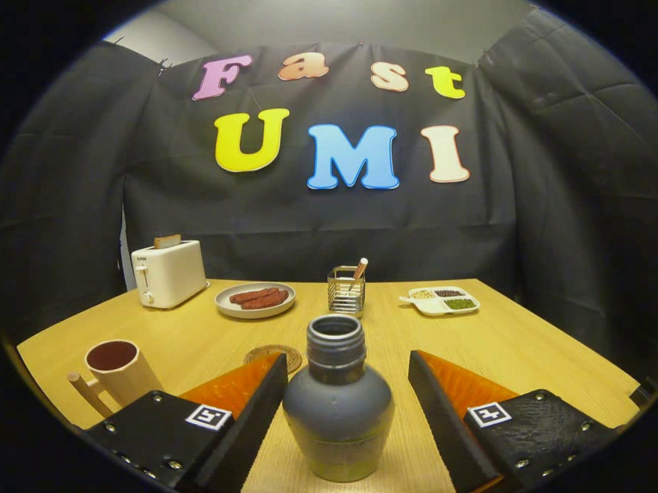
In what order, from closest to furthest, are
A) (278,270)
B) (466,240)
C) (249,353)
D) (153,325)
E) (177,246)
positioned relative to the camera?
(249,353)
(153,325)
(177,246)
(466,240)
(278,270)

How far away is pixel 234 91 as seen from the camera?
86.8cm

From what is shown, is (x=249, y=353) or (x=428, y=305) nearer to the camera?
(x=249, y=353)

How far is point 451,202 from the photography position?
2.528ft

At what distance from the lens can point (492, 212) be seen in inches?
28.91

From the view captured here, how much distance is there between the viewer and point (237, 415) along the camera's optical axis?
0.233 ft

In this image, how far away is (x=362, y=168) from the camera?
835mm

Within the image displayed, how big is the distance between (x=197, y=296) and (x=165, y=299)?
0.410 feet

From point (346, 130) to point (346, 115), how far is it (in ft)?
0.26

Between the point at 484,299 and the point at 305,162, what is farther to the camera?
the point at 305,162

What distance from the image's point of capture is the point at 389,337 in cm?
38.3

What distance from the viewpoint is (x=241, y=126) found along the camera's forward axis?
87.2 cm

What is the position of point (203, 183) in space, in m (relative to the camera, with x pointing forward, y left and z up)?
(0.898, 0.519, 0.297)

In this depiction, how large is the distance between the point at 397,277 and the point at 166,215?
1.00 metres

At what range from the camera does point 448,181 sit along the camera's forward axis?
777 mm

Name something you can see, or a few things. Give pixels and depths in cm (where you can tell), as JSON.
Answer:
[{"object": "round woven coaster", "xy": [259, 352]}, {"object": "grey bottle", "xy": [338, 412], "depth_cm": 8.8}, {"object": "pinkish cup", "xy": [121, 370]}, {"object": "wire holder", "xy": [346, 290]}, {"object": "wooden table", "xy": [527, 347], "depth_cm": 25.9}, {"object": "white toaster", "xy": [168, 272], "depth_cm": 53.7}]

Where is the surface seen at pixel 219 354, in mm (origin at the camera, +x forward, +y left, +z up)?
(341, 183, -197)

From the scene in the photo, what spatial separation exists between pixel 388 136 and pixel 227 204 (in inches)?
26.33
